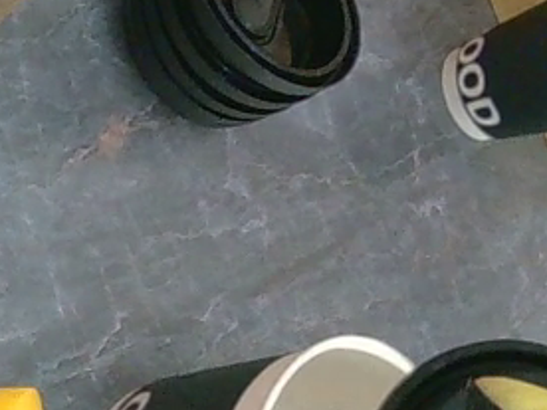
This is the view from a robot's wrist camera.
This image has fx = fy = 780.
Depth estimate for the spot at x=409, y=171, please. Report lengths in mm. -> Around 443 mm.
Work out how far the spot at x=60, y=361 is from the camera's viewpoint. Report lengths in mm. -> The spot at x=60, y=361 sits about 291 mm away.
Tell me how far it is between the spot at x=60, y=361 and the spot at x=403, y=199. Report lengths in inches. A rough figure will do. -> Best guess: 9 in.
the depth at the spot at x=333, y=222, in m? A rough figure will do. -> The depth is 0.40 m.
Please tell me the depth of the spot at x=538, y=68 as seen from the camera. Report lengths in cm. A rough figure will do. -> 42 cm from the camera.
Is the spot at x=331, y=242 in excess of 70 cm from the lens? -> No
